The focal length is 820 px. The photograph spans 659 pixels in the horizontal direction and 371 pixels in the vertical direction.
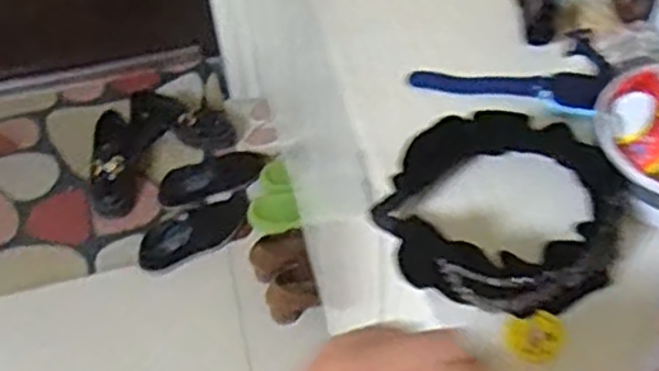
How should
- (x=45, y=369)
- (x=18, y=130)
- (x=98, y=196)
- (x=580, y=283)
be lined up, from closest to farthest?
(x=580, y=283), (x=45, y=369), (x=98, y=196), (x=18, y=130)

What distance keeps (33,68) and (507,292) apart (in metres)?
1.856

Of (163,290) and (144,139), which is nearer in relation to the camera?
(163,290)

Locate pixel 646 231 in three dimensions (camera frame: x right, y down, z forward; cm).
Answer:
(20.4, 3.0, 52.2)

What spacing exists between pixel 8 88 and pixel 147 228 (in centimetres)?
56.6

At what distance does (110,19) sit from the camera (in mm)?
2170

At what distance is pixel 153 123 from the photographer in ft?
6.282

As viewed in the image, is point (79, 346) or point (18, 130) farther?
point (18, 130)

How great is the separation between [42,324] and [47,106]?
62.8 cm

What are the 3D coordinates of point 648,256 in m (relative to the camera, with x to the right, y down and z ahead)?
(0.203, 0.046, 0.518)

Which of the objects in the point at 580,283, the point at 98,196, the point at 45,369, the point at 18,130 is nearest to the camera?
the point at 580,283

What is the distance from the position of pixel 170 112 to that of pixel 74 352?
0.587 metres

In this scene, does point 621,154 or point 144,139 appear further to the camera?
point 144,139

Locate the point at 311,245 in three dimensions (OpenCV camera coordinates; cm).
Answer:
(-3.6, 12.1, 166.5)

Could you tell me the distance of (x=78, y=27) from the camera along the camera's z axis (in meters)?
2.141

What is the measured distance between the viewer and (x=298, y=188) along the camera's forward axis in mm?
1704

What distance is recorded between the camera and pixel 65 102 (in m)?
2.060

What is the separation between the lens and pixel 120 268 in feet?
5.578

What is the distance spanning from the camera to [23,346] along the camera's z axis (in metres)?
1.640

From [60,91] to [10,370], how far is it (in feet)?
2.432

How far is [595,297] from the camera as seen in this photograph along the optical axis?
0.517 meters

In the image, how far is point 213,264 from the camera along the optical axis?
1690 mm

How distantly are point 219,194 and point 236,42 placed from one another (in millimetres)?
379
